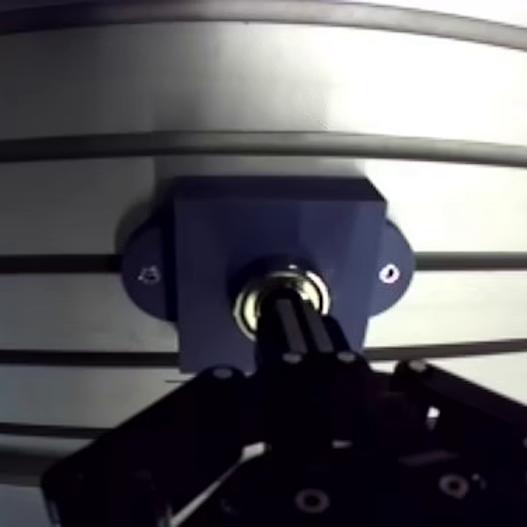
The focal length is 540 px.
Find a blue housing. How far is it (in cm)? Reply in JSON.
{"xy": [224, 231], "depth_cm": 18.5}
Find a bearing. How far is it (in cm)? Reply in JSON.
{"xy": [281, 278], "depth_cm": 18.5}
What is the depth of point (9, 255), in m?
0.220
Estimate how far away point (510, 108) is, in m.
0.184
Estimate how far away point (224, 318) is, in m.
0.200
